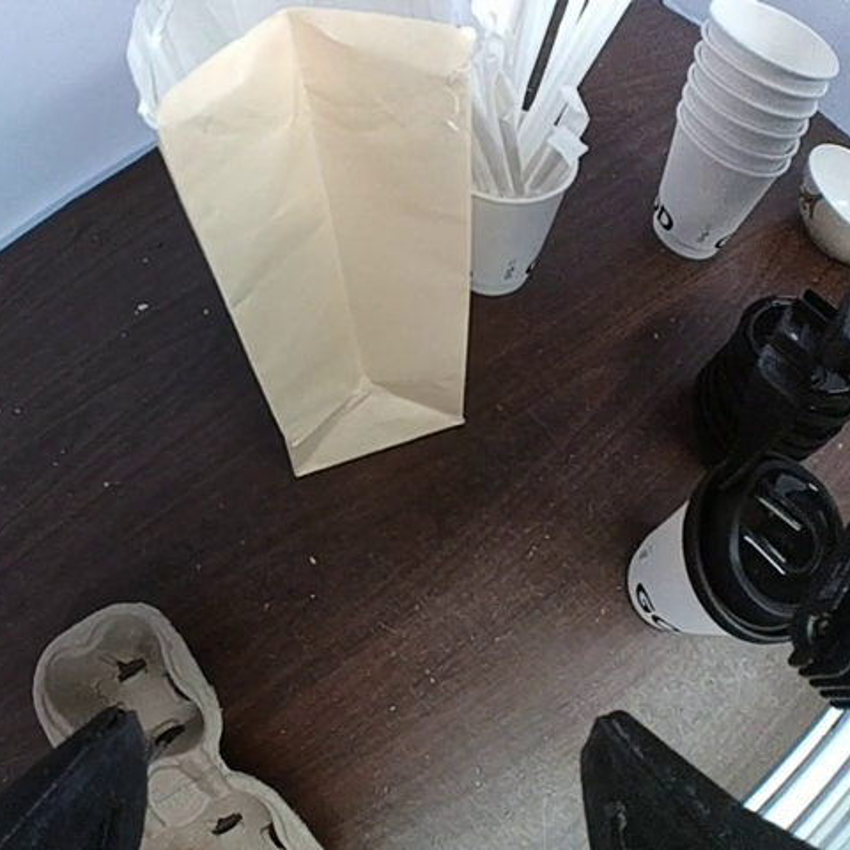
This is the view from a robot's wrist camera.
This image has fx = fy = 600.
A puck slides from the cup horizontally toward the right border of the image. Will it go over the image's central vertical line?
no
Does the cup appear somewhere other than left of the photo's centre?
yes
